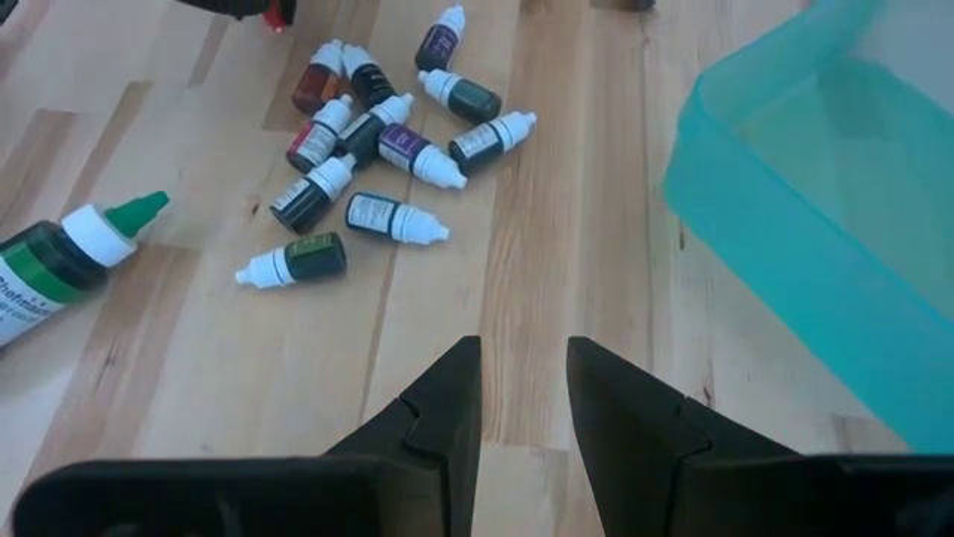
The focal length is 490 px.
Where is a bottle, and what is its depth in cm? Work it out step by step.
Position in the image: (57, 258)
Opposite edges: (56, 224), (94, 289)
Span in pixels = sqrt((94 - 56)^2 + (289 - 224)^2) = 75 px
Real span: about 3.1 cm
Depth = focal length * real span / span in pixels = 490 * 3.1 / 75 = 20.3 cm
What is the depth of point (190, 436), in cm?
20.3
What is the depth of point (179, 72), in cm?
28.3
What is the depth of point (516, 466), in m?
0.198
